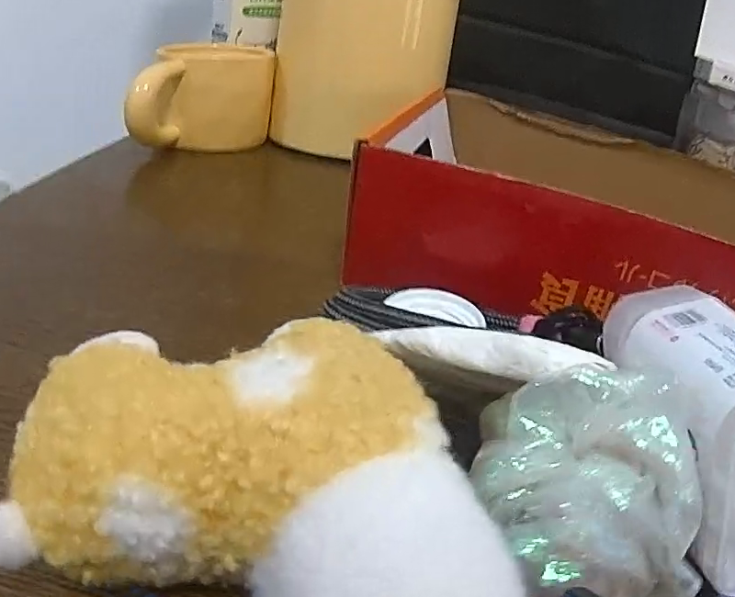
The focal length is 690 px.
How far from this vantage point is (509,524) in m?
0.143

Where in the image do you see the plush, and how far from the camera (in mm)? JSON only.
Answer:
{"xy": [274, 495], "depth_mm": 125}

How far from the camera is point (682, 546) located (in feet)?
0.472

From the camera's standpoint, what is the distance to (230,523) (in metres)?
0.124

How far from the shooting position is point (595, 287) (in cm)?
28.6

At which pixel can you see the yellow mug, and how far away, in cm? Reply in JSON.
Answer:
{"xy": [205, 95], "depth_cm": 49.9}

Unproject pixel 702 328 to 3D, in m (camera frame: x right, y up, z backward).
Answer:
(0.096, -0.005, -0.182)

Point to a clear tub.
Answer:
(733, 422)

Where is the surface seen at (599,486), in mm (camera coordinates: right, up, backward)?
(52, -41, -143)

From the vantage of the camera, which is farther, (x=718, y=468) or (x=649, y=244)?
(x=649, y=244)

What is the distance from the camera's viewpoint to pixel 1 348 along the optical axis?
0.246 m

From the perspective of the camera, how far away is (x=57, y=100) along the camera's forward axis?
0.831m

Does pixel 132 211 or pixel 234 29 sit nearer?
pixel 132 211

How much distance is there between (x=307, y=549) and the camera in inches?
4.63

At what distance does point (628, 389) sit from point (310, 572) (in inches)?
3.46

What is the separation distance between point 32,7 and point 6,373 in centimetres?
76.1

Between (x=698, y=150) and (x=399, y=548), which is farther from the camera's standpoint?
(x=698, y=150)

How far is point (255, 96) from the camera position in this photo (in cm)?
51.8

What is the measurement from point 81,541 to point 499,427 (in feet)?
0.325

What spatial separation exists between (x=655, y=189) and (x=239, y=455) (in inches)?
17.05
